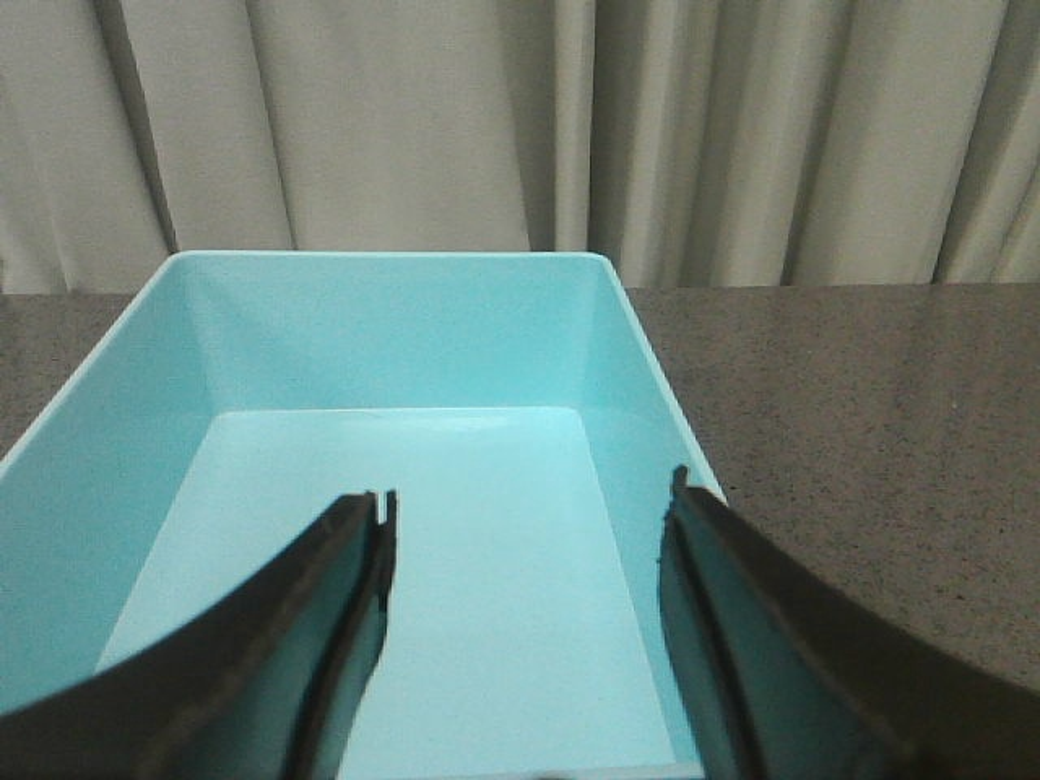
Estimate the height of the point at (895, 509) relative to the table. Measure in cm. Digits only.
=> 0
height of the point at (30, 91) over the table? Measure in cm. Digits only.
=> 15
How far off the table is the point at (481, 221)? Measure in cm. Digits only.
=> 6
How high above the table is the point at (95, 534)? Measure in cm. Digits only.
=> 4
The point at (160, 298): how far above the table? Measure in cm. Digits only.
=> 9
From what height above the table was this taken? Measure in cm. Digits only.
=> 27
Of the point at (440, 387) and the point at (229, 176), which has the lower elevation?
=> point at (440, 387)
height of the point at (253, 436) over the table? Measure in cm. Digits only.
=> 0
